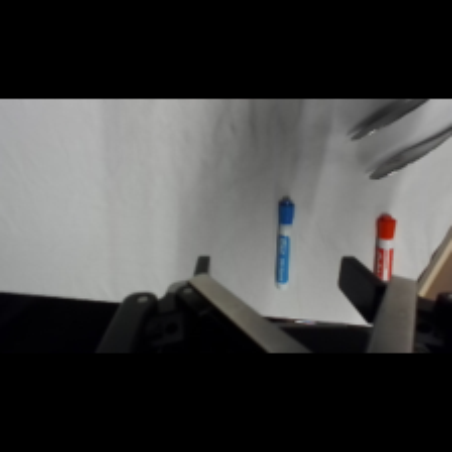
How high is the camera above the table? The lens's height over the table is 30.8 centimeters.
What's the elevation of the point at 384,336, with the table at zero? The point at 384,336 is 24.6 centimeters above the table.
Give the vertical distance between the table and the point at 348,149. The point at 348,149 is 0.0 centimeters above the table.
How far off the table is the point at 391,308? Measured up from the table, the point at 391,308 is at 23.1 centimeters.
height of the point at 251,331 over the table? The point at 251,331 is 24.5 centimeters above the table.
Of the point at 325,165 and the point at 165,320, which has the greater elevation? The one that's higher is the point at 165,320.
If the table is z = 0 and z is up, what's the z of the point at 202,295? The point at 202,295 is 22.3 centimeters above the table.
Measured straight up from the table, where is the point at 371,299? Measured up from the table, the point at 371,299 is at 20.9 centimeters.
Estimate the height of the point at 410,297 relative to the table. Measured up from the table, the point at 410,297 is at 22.4 centimeters.
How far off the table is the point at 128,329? Relative to the table, the height of the point at 128,329 is 24.3 centimeters.
